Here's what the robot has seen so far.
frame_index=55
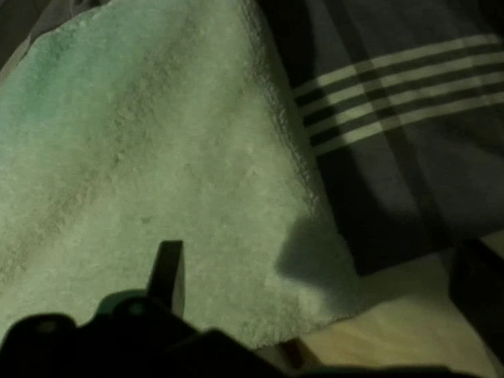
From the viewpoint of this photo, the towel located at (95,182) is 226 mm away.
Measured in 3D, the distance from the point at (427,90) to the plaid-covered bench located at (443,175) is 43 mm.
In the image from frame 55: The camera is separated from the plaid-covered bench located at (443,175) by 240 mm.
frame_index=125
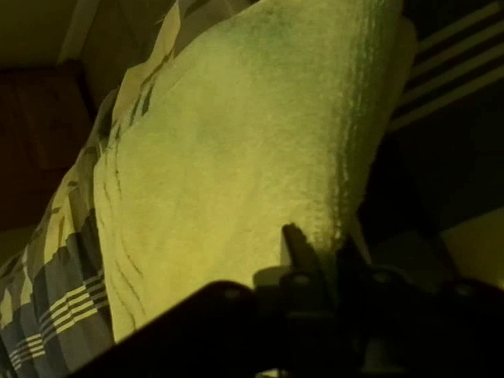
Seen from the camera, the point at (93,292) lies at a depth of 558 mm.
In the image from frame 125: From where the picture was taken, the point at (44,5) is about 1905 mm away.
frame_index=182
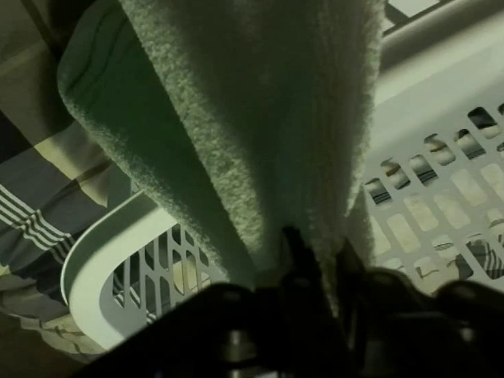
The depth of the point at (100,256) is 319 mm.
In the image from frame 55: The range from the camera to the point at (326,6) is 266 mm.
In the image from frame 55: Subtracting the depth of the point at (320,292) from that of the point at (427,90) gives 52 mm.
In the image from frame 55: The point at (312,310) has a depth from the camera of 199 mm.
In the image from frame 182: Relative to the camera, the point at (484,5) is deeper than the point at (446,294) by 168 mm.
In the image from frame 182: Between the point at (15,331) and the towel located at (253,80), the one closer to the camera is the towel located at (253,80).
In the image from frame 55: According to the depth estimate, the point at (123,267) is 219 mm from the camera.
